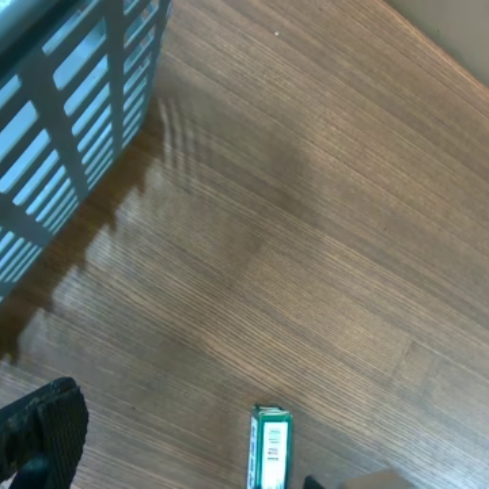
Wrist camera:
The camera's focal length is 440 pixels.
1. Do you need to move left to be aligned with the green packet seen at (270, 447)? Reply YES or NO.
YES
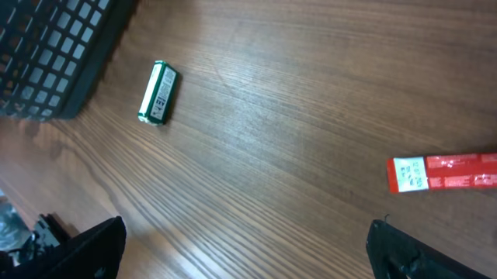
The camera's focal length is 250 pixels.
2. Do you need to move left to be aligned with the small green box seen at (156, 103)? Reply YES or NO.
YES
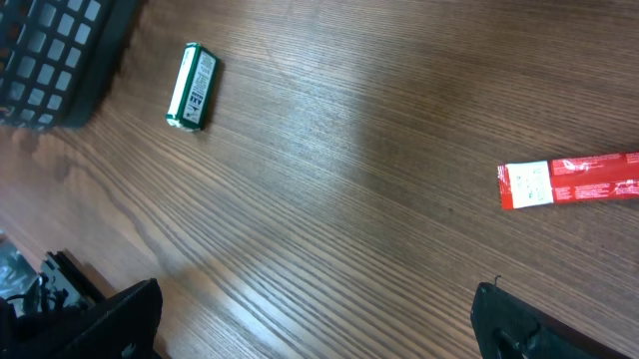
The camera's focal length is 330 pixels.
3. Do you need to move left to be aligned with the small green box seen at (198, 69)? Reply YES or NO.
YES
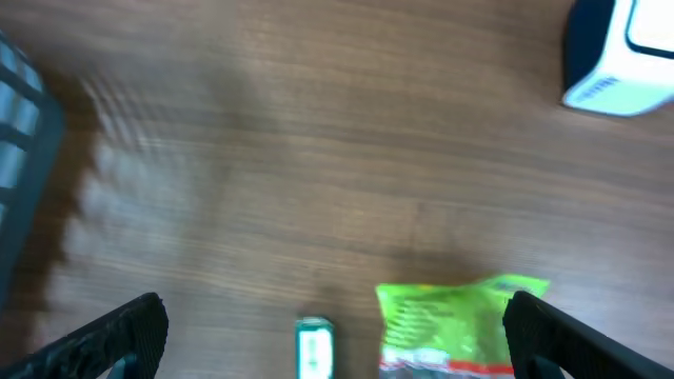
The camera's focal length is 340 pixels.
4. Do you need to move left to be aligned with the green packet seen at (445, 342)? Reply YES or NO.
NO
